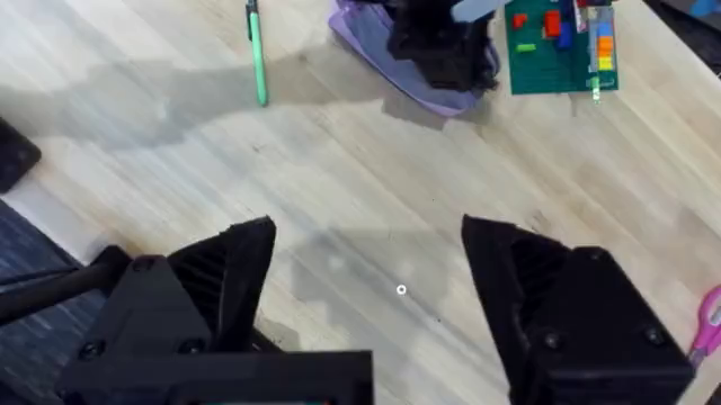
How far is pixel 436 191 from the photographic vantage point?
21.64 inches

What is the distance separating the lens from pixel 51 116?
49.0 centimetres

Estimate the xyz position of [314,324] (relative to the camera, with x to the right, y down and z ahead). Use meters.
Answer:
(-0.065, 0.164, 0.527)

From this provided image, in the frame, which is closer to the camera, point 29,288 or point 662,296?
point 29,288

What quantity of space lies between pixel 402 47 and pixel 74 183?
42.0cm

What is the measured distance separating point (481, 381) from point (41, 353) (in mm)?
1363

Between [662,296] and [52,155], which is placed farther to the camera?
[662,296]

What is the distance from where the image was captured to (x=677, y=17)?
1.536m

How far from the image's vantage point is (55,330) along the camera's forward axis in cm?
125.7

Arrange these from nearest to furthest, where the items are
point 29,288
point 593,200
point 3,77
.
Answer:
point 29,288
point 3,77
point 593,200

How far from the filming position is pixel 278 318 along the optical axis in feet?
1.710

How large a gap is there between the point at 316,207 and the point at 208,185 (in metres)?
0.135

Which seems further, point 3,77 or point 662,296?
point 662,296

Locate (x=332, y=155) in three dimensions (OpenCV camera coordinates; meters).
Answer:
(-0.042, -0.053, 0.533)

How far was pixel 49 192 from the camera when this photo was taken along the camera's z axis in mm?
488

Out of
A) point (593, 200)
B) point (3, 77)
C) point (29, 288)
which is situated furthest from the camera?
point (593, 200)

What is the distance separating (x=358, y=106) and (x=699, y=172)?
50.6 centimetres

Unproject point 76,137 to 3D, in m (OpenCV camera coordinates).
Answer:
(-0.347, -0.071, 0.493)

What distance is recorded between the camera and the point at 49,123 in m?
0.490

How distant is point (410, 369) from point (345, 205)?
0.233 m

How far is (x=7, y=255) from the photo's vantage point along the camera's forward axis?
123.6cm

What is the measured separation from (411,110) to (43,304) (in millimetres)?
441

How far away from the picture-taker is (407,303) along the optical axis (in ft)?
1.780
